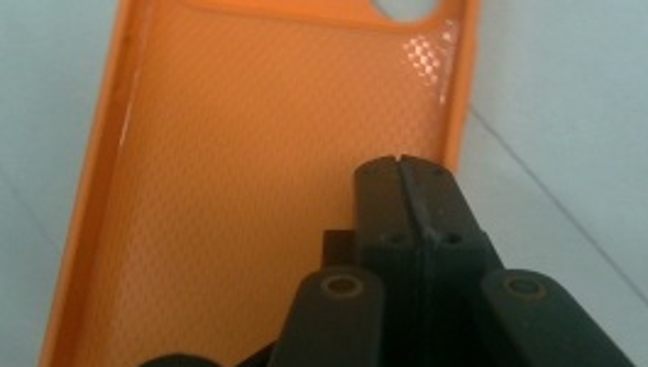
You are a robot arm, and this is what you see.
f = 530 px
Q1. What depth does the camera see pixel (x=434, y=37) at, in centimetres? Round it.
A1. The depth is 12 centimetres.

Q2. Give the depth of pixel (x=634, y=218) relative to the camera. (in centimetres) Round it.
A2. 11 centimetres from the camera.

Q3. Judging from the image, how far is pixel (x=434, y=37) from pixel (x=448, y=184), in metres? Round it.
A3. Around 0.04 metres, point to point.

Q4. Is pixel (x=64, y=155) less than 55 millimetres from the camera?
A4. no

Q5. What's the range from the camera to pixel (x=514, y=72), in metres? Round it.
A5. 0.12 metres from the camera.

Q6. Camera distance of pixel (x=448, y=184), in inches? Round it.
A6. About 3 inches.

